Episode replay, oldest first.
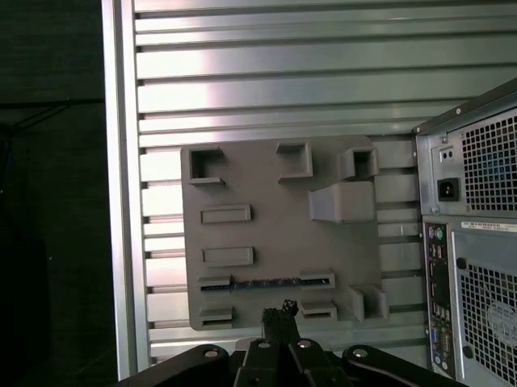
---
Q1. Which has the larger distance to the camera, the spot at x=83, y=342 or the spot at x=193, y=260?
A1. the spot at x=83, y=342

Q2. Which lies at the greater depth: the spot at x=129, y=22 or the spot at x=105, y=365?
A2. the spot at x=105, y=365

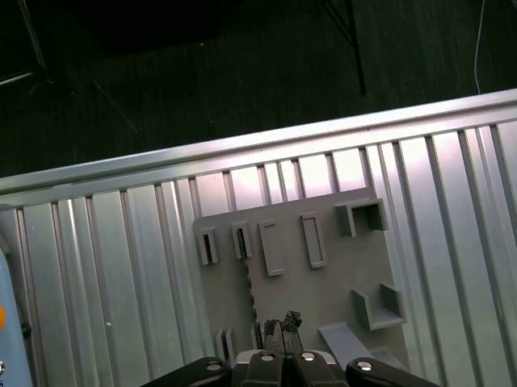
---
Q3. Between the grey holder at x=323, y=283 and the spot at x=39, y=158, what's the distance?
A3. approximately 1.242 m

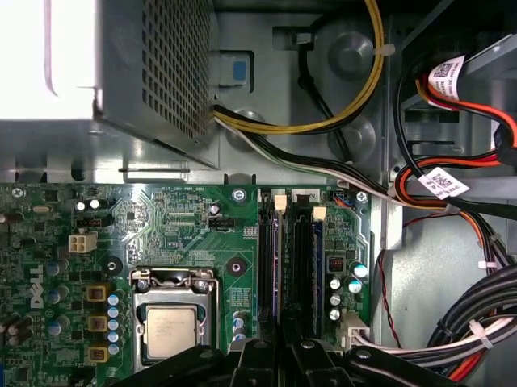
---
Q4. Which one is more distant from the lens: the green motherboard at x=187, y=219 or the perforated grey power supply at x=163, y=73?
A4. the green motherboard

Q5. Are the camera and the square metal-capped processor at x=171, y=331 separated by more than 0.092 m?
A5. yes

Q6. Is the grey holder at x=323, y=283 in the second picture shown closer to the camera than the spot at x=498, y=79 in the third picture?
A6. no

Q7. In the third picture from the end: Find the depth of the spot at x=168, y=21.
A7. approximately 0.373 m

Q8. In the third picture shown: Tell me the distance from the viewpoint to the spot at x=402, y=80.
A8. approximately 0.135 m

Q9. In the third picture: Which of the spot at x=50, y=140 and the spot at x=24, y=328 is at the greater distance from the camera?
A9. the spot at x=24, y=328

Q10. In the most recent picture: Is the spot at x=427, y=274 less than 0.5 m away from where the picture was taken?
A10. yes

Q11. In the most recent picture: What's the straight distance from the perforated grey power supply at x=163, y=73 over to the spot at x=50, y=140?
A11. approximately 0.031 m

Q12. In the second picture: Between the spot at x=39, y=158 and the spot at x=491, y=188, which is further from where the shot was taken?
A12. the spot at x=39, y=158

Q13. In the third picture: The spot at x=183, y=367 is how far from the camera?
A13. approximately 0.085 m

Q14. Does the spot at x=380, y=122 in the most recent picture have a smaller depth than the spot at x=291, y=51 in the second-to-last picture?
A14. yes

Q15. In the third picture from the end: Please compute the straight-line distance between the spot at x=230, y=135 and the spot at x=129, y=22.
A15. approximately 0.178 m

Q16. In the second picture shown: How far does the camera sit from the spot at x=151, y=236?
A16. approximately 0.361 m

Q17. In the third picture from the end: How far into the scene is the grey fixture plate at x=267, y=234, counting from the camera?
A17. approximately 0.358 m

